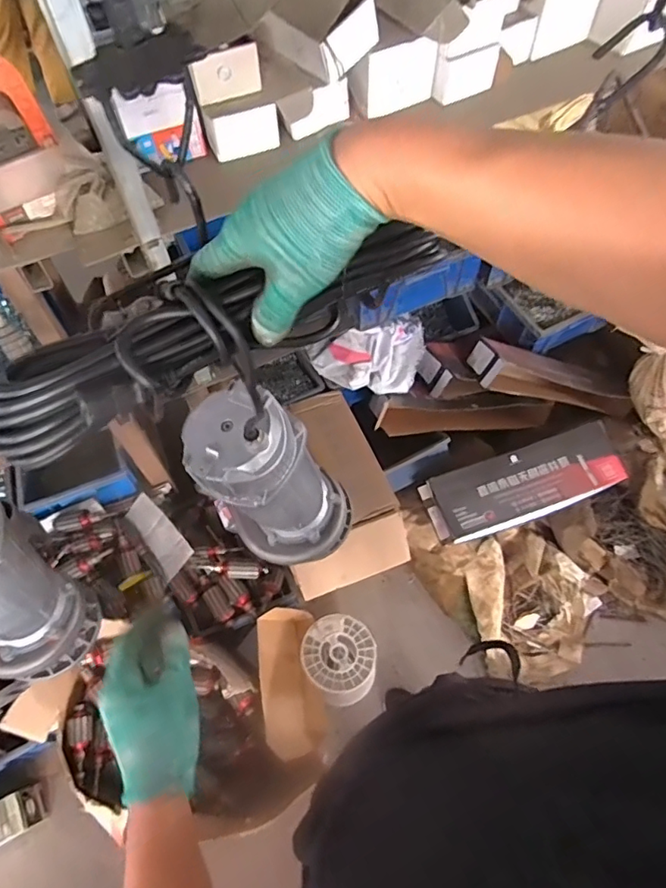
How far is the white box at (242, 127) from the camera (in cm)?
92.9
